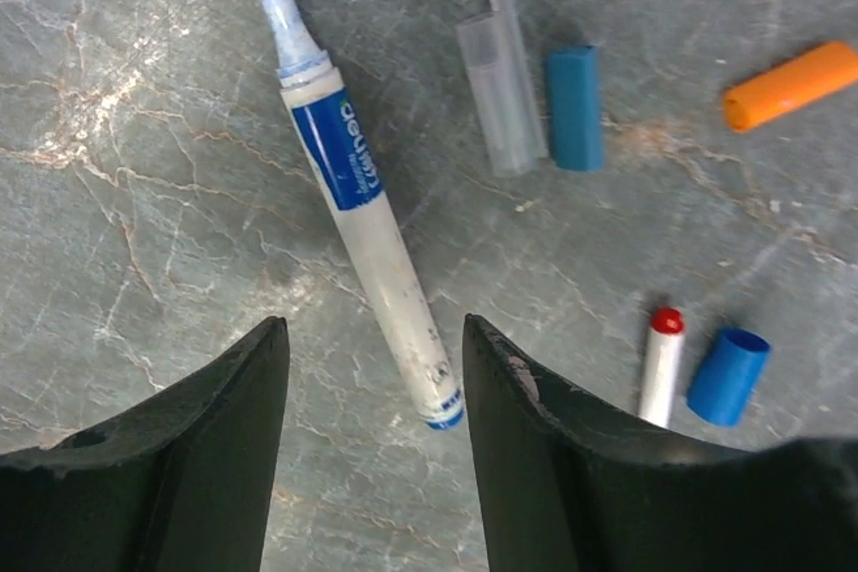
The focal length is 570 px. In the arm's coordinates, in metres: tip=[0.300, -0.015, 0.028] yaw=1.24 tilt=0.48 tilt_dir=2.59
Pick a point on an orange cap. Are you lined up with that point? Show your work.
Orange cap: at (816, 75)
Going straight down, the gripper lands at: (369, 312)
Gap right in the picture ≈ 0.116 m
Gap up in the picture ≈ 0.062 m
Picture right, in the arm's axes = (cos(yaw), sin(yaw)) = (cos(1.24), sin(1.24)) = (0.325, 0.946)
Picture up, in the arm's axes = (-sin(yaw), cos(yaw)) = (-0.946, 0.325)
Move = gap right · picture right + gap up · picture up = 0.116 · (0.325, 0.946) + 0.062 · (-0.946, 0.325) = (-0.021, 0.130) m
Goal = tip + move = (0.300, -0.015) + (-0.021, 0.130) = (0.279, 0.115) m
Distance to move = √((-0.021)² + 0.130²) = 0.132 m
Lined up (within 0.02 m)? 0.132 ≥ 0.02, so no
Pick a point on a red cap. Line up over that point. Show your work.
Red cap: at (666, 323)
Going straight down, the gripper lands at: (369, 312)
Gap right in the picture ≈ 0.093 m
Gap up in the picture ≈ -0.013 m
Picture right, in the arm's axes = (cos(yaw), sin(yaw)) = (cos(1.24), sin(1.24)) = (0.325, 0.946)
Picture up, in the arm's axes = (-sin(yaw), cos(yaw)) = (-0.946, 0.325)
Move = gap right · picture right + gap up · picture up = 0.093 · (0.325, 0.946) + (-0.013) · (-0.946, 0.325) = (0.043, 0.084) m
Goal = tip + move = (0.300, -0.015) + (0.043, 0.084) = (0.343, 0.069) m
Distance to move = √(0.043² + 0.084²) = 0.094 m
Lined up before moving (within 0.02 m)? 0.094 ≥ 0.02, so no
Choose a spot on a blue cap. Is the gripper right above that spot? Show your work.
Blue cap: at (728, 375)
Going straight down, the gripper lands at: (369, 312)
Gap right in the picture ≈ 0.117 m
Gap up in the picture ≈ -0.032 m
Picture right, in the arm's axes = (cos(yaw), sin(yaw)) = (cos(1.24), sin(1.24)) = (0.325, 0.946)
Picture up, in the arm's axes = (-sin(yaw), cos(yaw)) = (-0.946, 0.325)
Move = gap right · picture right + gap up · picture up = 0.117 · (0.325, 0.946) + (-0.032) · (-0.946, 0.325) = (0.068, 0.100) m
Goal = tip + move = (0.300, -0.015) + (0.068, 0.100) = (0.368, 0.085) m
Distance to move = √(0.068² + 0.100²) = 0.121 m
Lined up (within 0.02 m)? 0.121 ≥ 0.02, so no
